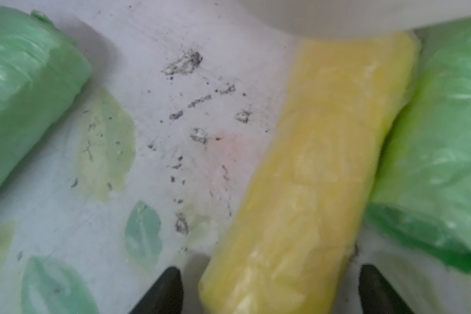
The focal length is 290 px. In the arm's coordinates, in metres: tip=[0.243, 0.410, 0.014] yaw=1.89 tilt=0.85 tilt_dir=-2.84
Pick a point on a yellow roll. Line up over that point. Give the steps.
Yellow roll: at (267, 287)
Spot straight below the gripper: (272, 278)
Gap right in the image ≈ -0.002 m
Gap up in the image ≈ 0.001 m
Image right, in the arm's axes = (cos(yaw), sin(yaw)) = (cos(1.89), sin(1.89)) = (-0.314, 0.949)
Image up, in the arm's axes = (-sin(yaw), cos(yaw)) = (-0.949, -0.314)
Move = gap right × image right + gap up × image up = -0.002 × (-0.314, 0.949) + 0.001 × (-0.949, -0.314) = (0.000, -0.002) m
Target = tip + move = (0.243, 0.410) + (0.000, -0.002) = (0.243, 0.408) m
Length of the move = √(0.000² + (-0.002)²) = 0.002 m
Lined up before moving (within 0.02 m)? 0.002 < 0.02, so yes
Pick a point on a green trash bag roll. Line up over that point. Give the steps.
Green trash bag roll: at (434, 207)
Spot straight below the gripper: (272, 278)
Gap right in the image ≈ 0.043 m
Gap up in the image ≈ 0.018 m
Image right, in the arm's axes = (cos(yaw), sin(yaw)) = (cos(1.89), sin(1.89)) = (-0.314, 0.949)
Image up, in the arm's axes = (-sin(yaw), cos(yaw)) = (-0.949, -0.314)
Move = gap right × image right + gap up × image up = 0.043 × (-0.314, 0.949) + 0.018 × (-0.949, -0.314) = (-0.031, 0.035) m
Target = tip + move = (0.243, 0.410) + (-0.031, 0.035) = (0.212, 0.445) m
Length of the move = √((-0.031)² + 0.035²) = 0.047 m
Lined up before moving (within 0.02 m)? 0.047 ≥ 0.02, so no
